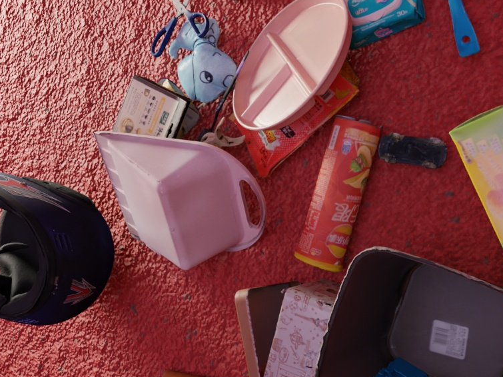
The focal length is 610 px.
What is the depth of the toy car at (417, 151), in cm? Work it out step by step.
Edges: (378, 145), (447, 154)
Real span across the line of sight ~ 9.5 cm
Span in pixels = sqrt((447 - 378)**2 + (154 - 145)**2) = 70 px
Distance from the camera = focal length * real span / span in pixels = 610 * 9.5 / 70 = 82.8 cm
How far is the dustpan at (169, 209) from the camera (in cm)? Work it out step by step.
Edges: (117, 200), (265, 200)
Real span across the line of sight ~ 23.7 cm
Span in pixels = 265 - 117 = 148 px
Distance from the camera = focal length * real span / span in pixels = 610 * 23.7 / 148 = 97.7 cm
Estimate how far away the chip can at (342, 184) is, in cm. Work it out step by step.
Edges: (361, 120), (317, 267)
Real span across the line of sight ~ 22.1 cm
Span in pixels = sqrt((361 - 317)**2 + (267 - 120)**2) = 153 px
Distance from the camera = focal length * real span / span in pixels = 610 * 22.1 / 153 = 88.1 cm
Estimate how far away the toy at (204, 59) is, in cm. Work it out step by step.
Edges: (184, 21), (218, 97)
Real span across the line of sight ~ 14.0 cm
Span in pixels = sqrt((218 - 184)**2 + (97 - 21)**2) = 83 px
Distance from the camera = focal length * real span / span in pixels = 610 * 14.0 / 83 = 102.9 cm
